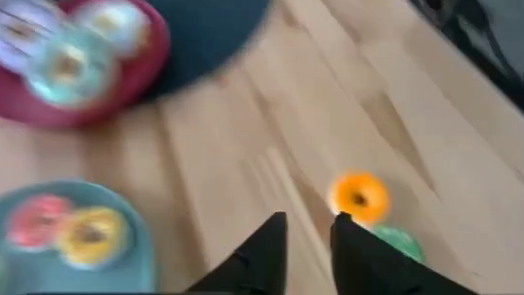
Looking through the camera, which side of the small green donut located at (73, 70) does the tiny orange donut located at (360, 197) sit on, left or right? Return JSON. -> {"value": "right"}
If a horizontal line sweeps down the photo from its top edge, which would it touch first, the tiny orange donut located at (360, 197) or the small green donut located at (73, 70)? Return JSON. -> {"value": "the small green donut"}
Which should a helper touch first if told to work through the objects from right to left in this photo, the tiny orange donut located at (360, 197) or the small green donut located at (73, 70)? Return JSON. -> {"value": "the tiny orange donut"}
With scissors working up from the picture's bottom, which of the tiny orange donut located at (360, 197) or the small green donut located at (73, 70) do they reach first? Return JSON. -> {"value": "the tiny orange donut"}
